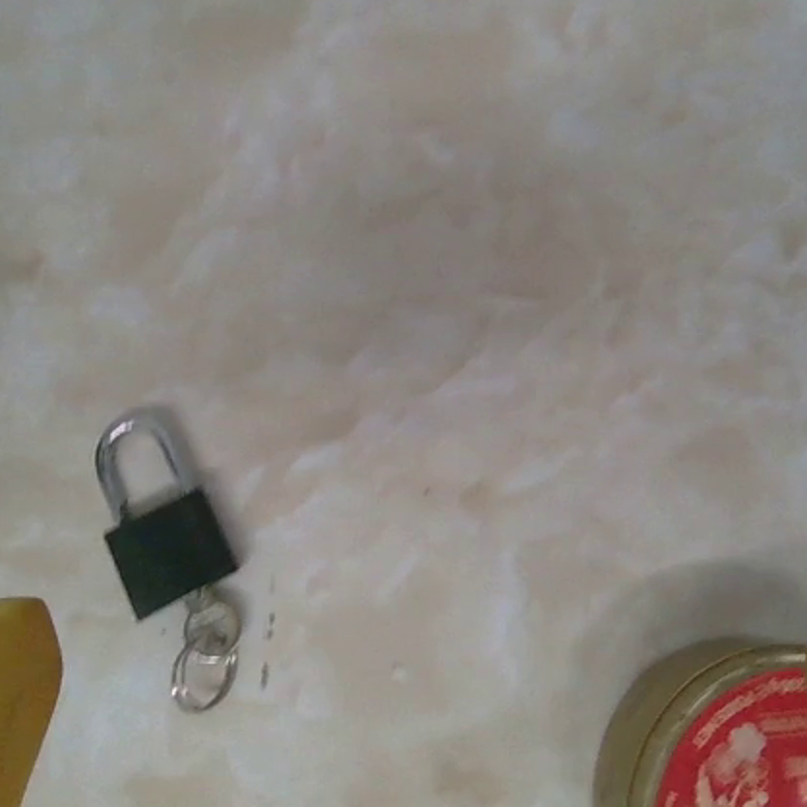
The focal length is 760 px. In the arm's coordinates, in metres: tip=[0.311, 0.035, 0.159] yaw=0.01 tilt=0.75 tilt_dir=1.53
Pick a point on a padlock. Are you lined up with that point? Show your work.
Padlock: pixel (173, 527)
Spot straight below the gripper: (409, 606)
Offset right in the image: about -0.070 m
Offset up in the image: about 0.024 m
Image right, in the arm's axes = (cos(yaw), sin(yaw)) = (cos(0.01), sin(0.01)) = (1.000, 0.010)
Image up, in the arm's axes = (-sin(yaw), cos(yaw)) = (-0.010, 1.000)
Move = offset right * image right + offset up * image up = -0.070 * (1.000, 0.010) + 0.024 * (-0.010, 1.000) = (-0.070, 0.023) m
Target = tip + move = (0.311, 0.035) + (-0.070, 0.023) = (0.241, 0.058) m
Distance to move = sqrt((-0.070)^2 + 0.023^2) = 0.074 m
Lined up (within 0.02 m)? 0.074 >= 0.02, so no
